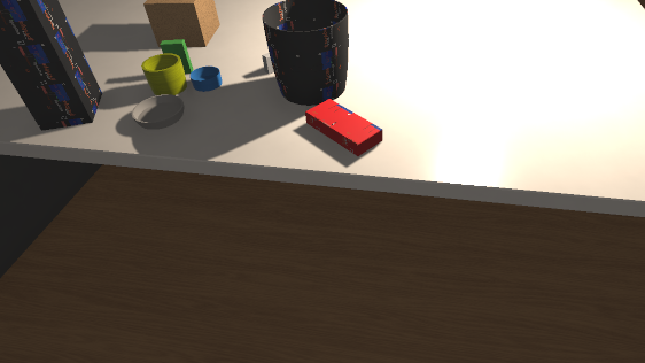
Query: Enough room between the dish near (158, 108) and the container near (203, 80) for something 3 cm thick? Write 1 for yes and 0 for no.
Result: 1
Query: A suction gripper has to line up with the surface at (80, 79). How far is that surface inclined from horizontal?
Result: 90°
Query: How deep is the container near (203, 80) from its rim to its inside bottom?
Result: 2 cm
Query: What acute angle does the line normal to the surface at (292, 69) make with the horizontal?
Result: 4°
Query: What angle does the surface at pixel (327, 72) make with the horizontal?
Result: 85°
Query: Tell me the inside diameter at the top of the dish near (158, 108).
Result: 8 cm
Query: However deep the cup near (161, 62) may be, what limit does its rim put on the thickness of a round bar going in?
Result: 6 cm
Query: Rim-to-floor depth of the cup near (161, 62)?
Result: 5 cm
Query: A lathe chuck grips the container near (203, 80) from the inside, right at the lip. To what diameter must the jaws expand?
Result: 5 cm
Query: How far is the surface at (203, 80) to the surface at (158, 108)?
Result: 9 cm
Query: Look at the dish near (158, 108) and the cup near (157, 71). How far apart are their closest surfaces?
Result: 2 cm
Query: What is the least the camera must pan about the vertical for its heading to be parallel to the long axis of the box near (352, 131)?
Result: 36°
